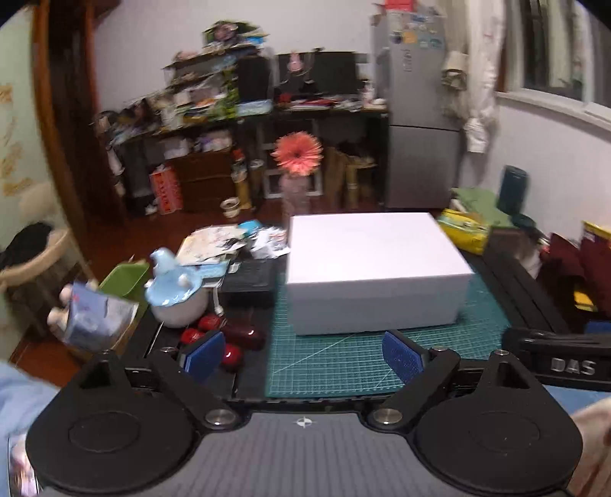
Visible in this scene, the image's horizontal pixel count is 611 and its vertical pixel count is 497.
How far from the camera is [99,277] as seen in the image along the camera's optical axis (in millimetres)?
1533

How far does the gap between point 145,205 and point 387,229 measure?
8.152ft

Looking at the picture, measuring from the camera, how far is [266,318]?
505 mm

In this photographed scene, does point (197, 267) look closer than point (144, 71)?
Yes

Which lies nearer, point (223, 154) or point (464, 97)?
point (464, 97)

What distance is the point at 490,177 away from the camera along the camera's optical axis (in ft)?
4.607

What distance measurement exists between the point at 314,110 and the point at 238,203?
883mm

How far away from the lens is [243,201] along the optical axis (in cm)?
204.3

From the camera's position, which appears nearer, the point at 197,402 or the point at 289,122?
the point at 197,402

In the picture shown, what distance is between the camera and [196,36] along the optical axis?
5.172ft

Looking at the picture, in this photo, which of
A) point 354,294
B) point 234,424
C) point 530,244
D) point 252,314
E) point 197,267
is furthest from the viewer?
point 530,244

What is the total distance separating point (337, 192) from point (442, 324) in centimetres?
163.1

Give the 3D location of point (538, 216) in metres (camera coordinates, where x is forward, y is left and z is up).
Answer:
(1.018, -1.137, 0.246)

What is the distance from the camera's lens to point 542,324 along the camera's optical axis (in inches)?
16.32

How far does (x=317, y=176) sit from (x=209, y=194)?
33.48 inches

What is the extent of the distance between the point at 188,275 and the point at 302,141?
0.350 m

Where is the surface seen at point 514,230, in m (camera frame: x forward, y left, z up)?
(1.055, -0.979, 0.172)

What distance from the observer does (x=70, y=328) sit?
0.660 meters

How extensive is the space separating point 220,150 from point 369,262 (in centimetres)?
182.9

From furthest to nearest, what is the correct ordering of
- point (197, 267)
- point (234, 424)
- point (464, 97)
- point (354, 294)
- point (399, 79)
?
1. point (399, 79)
2. point (464, 97)
3. point (197, 267)
4. point (354, 294)
5. point (234, 424)

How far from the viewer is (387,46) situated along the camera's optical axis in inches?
51.67

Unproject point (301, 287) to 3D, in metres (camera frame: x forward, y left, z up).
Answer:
(0.405, 0.005, -0.029)

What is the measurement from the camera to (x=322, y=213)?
2.010 meters
